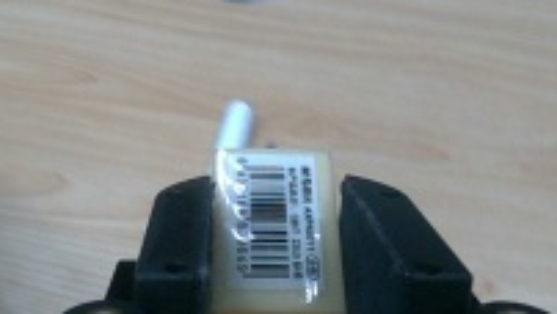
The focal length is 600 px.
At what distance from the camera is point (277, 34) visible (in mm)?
309

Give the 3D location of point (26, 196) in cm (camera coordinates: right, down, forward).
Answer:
(-10.2, 1.6, 23.3)

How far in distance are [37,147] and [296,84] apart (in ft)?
0.39

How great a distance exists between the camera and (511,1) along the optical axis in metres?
0.33

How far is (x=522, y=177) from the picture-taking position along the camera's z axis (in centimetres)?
24.8

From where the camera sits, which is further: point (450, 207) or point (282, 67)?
point (282, 67)

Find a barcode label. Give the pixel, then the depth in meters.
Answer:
[274, 235], 0.103 meters

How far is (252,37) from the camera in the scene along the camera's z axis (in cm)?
30.8

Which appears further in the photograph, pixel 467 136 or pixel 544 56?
pixel 544 56

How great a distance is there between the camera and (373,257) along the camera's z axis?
0.09m

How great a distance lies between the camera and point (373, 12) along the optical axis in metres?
0.32

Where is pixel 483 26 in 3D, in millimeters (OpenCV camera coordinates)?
(101, -65, 316)

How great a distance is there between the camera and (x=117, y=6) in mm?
324

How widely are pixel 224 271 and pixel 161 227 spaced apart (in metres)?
0.01

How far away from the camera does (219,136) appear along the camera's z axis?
0.25 metres

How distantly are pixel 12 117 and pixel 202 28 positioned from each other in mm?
106

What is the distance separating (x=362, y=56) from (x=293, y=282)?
216 millimetres

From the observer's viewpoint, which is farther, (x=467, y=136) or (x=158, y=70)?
(x=158, y=70)
